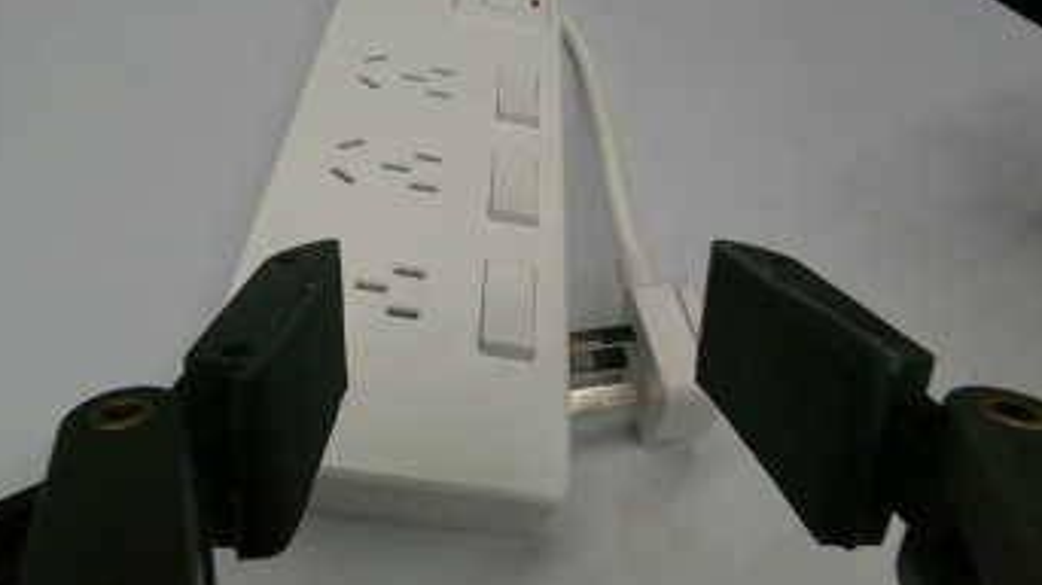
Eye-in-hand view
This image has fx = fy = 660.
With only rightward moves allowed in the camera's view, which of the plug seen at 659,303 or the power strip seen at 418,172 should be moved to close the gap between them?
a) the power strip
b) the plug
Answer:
a) the power strip
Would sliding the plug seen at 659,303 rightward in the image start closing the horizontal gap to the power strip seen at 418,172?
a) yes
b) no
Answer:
b) no
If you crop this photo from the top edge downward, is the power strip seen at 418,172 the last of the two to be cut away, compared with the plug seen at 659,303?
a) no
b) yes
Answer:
a) no
